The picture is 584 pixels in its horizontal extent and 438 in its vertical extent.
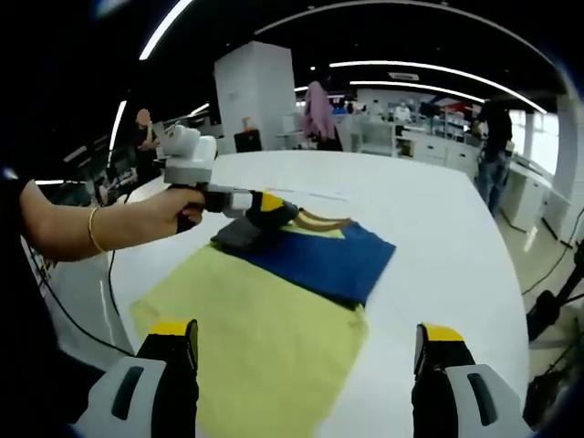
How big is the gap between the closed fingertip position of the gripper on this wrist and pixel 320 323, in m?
0.114

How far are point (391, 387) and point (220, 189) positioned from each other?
0.311 metres

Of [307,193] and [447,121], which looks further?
[447,121]

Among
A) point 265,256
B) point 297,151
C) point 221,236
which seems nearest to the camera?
point 265,256

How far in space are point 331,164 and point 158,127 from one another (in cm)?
558.6

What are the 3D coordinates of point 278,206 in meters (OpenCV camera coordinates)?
(-0.038, -0.045, 0.298)

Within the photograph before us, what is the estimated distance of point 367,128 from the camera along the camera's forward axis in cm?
196.3

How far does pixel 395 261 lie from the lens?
0.302m

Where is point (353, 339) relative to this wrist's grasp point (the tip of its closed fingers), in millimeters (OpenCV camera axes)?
(48, 68, 72)

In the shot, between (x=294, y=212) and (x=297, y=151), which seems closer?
(x=294, y=212)

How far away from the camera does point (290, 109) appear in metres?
2.944

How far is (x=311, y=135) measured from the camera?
1.770m

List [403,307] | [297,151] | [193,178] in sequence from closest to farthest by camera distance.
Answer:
[193,178]
[403,307]
[297,151]

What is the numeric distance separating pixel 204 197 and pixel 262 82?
317.5 centimetres

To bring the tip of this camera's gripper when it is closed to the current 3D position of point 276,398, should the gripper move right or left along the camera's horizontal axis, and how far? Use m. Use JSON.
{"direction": "left", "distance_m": 0.040}

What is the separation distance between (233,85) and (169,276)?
3378 millimetres

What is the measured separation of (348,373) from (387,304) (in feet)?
0.364

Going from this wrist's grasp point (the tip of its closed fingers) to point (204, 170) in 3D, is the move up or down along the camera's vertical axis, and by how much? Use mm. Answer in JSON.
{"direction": "up", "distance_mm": 134}

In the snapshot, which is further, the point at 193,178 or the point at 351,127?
the point at 351,127

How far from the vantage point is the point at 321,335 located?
0.212m

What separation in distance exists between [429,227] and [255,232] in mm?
386

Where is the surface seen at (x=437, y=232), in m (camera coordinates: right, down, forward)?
(0.293, -0.007, 0.349)

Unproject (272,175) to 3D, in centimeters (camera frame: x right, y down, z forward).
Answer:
(-12.7, -24.5, 76.0)

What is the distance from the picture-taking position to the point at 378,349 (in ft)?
0.608

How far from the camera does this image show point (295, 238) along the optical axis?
37.6cm

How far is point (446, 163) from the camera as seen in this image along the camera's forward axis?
1.645 metres

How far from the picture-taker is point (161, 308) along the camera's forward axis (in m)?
0.252
